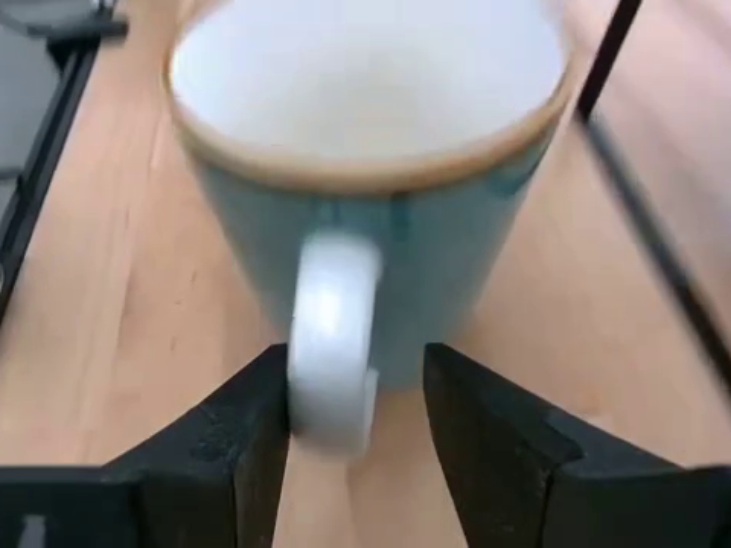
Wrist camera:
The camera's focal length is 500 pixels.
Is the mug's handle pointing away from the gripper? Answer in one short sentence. No, the handle points toward the gripper, between its fingers.
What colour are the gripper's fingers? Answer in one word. Black
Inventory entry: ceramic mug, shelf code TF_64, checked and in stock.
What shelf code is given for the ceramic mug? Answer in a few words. Shelf code TF_64
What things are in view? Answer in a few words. A mug, gripper fingers, a wooden surface, dark bars
Find the depth of the spot at 518,358. (in cm) The spot at 518,358 sits about 19.6 cm away.
